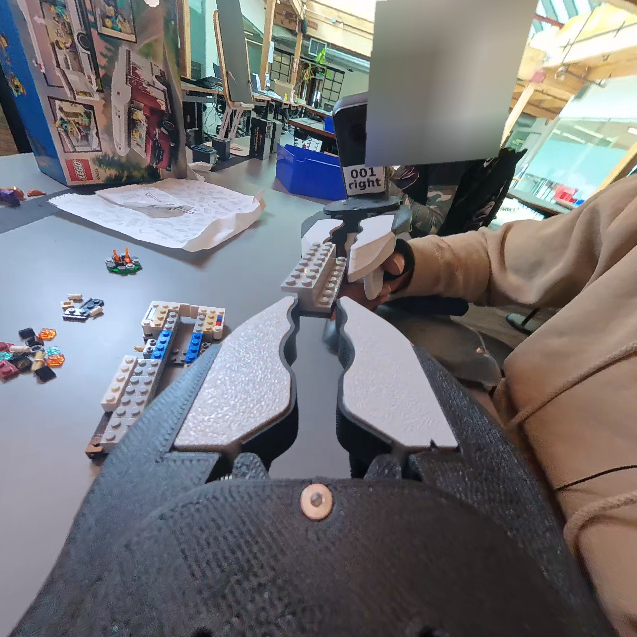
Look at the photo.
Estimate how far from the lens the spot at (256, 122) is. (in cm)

102.5 cm

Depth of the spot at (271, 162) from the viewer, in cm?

112.7 cm

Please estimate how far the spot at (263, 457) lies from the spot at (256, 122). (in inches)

49.5 in

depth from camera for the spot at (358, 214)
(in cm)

24.0 cm

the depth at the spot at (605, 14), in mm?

3877 mm

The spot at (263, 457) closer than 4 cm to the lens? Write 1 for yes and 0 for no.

0

